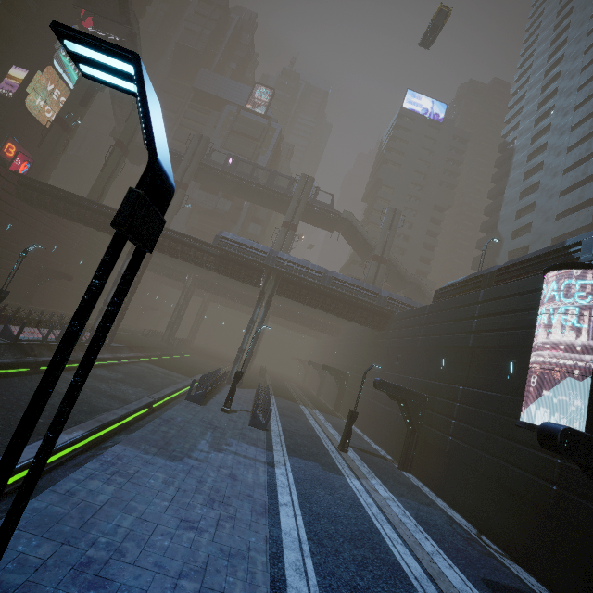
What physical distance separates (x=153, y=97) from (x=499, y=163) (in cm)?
6034

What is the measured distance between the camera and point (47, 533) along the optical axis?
526 centimetres

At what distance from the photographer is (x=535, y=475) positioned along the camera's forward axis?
11422 millimetres

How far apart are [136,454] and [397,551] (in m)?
8.34

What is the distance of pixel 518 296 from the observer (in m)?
15.4

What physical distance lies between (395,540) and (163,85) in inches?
3673

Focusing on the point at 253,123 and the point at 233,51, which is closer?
the point at 253,123

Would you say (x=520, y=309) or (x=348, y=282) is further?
(x=348, y=282)

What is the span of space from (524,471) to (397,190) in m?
59.2

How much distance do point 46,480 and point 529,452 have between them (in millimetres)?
16480

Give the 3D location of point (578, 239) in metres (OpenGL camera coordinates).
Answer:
(12.90, 2.61, -13.55)

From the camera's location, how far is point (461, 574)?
880cm

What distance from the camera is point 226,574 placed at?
5.75 m

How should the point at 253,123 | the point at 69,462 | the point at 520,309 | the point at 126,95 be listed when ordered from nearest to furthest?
1. the point at 69,462
2. the point at 520,309
3. the point at 126,95
4. the point at 253,123

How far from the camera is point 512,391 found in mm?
13695

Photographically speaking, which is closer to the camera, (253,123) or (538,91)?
(538,91)

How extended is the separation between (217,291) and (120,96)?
29.5 m

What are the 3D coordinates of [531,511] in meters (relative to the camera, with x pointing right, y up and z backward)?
(8.79, -8.07, -11.10)

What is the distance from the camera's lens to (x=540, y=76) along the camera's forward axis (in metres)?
44.9

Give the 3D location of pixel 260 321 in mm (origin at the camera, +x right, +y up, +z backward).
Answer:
(-3540, -2528, -29422)

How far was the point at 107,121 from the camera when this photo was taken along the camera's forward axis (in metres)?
69.1

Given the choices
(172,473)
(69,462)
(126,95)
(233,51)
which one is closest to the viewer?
(172,473)

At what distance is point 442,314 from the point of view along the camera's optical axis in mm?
21359
